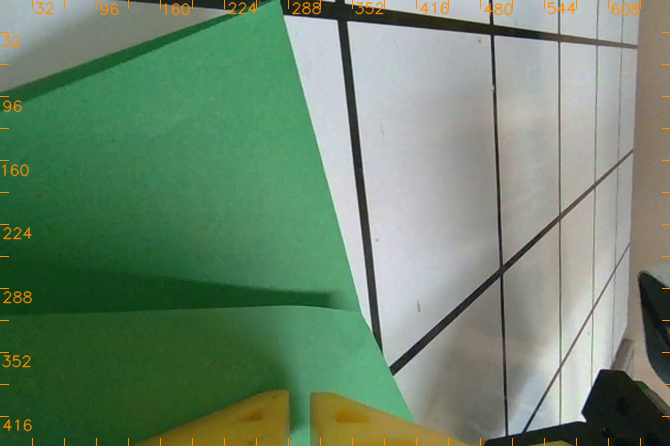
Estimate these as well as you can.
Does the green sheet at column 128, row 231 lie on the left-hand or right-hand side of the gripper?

Left

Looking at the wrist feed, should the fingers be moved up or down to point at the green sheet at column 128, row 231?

Up

